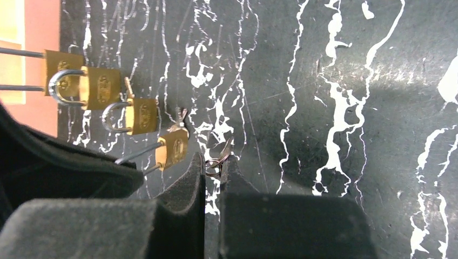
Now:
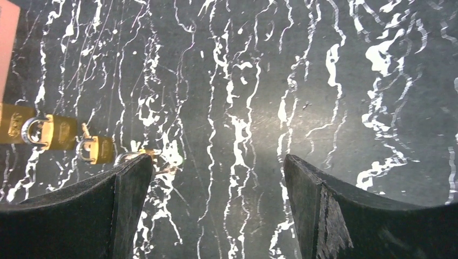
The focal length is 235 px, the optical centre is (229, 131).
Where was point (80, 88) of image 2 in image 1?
[121, 29]
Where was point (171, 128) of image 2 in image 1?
[228, 93]
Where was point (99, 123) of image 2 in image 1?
[142, 78]
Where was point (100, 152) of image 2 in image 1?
[137, 120]
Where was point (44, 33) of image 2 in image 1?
out of view
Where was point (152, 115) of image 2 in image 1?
[203, 71]
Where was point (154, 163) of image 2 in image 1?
[203, 141]
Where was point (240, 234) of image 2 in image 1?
out of view
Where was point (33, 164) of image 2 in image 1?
[87, 120]
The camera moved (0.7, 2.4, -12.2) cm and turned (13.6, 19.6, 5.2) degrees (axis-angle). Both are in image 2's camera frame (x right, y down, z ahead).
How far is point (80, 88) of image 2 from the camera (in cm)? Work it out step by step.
Match in image 1: (121, 29)
Lens distortion: small
With the camera's turn undone = (121, 29) rotated by (-13.6, -19.6, -5.2) degrees = (6, 89)
Parallax in x = 6 - 80 = -74 px
Pixels from centre = 6 - 229 = -223 px
Depth = (focal length × move right - pixels from centre × move ahead) / parallax = (235 × 0.7 - (-223) × (-12.2)) / (-74) = (164.5 - 2720.6) / (-74) = -2556.1 / (-74) = 34.5 cm
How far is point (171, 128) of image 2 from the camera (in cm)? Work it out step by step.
Match in image 1: (228, 93)
Lens distortion: small
With the camera's turn undone = (228, 93) rotated by (-13.6, -19.6, -5.2) degrees = (143, 153)
Parallax in x = 143 - 171 = -28 px
Pixels from centre = 143 - 229 = -86 px
Depth = (focal length × move right - pixels from centre × move ahead) / parallax = (235 × 0.7 - (-86) × (-12.2)) / (-28) = (164.5 - 1049.2) / (-28) = -884.7 / (-28) = 31.6 cm
